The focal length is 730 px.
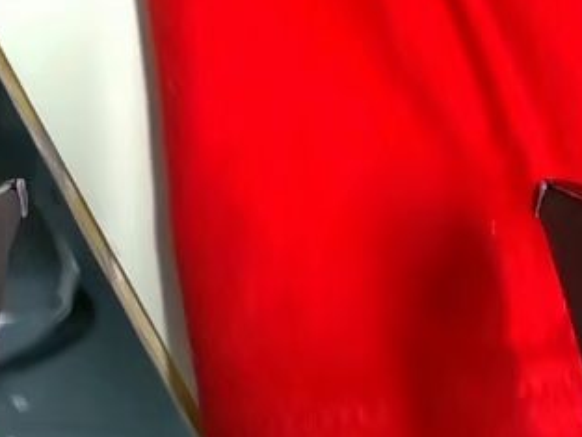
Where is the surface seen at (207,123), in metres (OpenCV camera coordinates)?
(-0.014, -0.016, 0.118)

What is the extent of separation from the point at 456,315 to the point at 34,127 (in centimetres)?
7.5

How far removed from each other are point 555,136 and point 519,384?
0.131ft

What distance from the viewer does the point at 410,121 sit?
4.73 inches

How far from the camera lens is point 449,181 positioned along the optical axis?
0.388 ft

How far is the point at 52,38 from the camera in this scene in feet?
0.409

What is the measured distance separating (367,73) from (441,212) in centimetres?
2.6

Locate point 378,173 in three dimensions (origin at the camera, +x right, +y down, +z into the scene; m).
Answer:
(0.014, -0.007, 0.118)

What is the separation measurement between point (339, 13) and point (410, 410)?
0.065m

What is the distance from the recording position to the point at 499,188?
0.118 metres

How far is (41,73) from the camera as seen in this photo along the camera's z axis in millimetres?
123

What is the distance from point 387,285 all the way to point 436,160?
0.022 meters

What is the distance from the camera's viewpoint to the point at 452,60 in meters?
0.122

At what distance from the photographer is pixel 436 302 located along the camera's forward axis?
0.114 metres

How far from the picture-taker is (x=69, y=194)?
4.66 inches

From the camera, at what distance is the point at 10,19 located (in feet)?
0.412

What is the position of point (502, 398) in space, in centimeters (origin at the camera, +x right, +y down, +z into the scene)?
(3.0, 2.5, 10.9)

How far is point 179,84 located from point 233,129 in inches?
0.49
